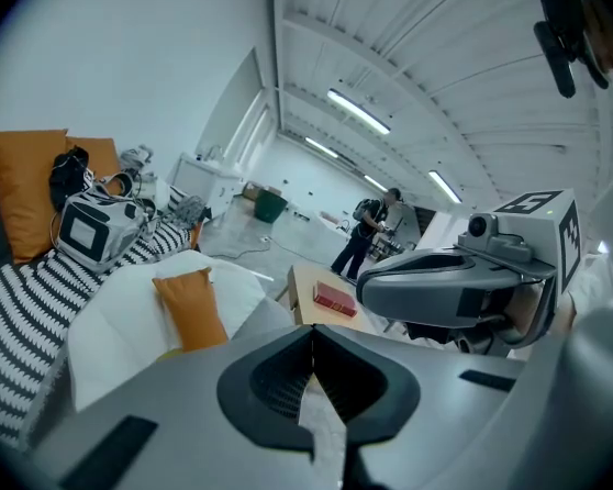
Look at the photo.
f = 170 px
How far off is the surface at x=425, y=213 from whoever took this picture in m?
4.46
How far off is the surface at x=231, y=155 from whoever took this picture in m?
3.04
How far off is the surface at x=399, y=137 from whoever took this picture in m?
2.74
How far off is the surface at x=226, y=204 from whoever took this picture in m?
2.41
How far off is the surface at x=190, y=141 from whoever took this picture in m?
1.43
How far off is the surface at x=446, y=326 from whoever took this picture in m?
0.08
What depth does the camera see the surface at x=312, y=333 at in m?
0.10
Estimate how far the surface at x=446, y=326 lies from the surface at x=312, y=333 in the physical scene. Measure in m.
0.08
